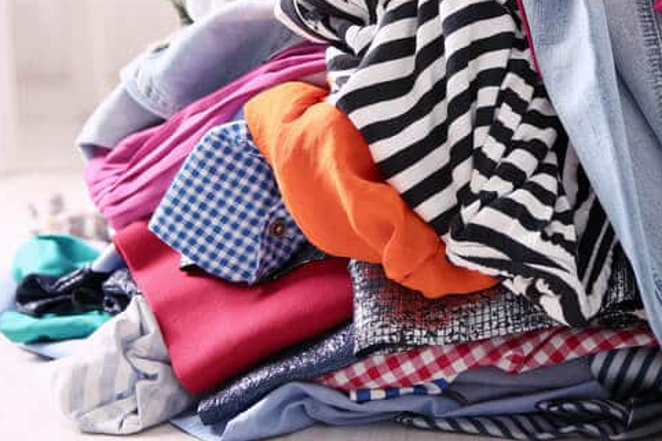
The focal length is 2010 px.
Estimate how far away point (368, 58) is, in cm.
142.2
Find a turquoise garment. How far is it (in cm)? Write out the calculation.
Position in the image: (50, 265)
Edges: (41, 340), (61, 235)
Size in pixels = sqrt((61 - 41)^2 + (340 - 235)^2) = 107 px
True size ≈ 9.1 cm
Distance = focal length * true size / size in pixels = 2010 * 9.1 / 107 = 170.9 cm
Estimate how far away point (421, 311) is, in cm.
142.0
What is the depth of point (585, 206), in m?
1.436
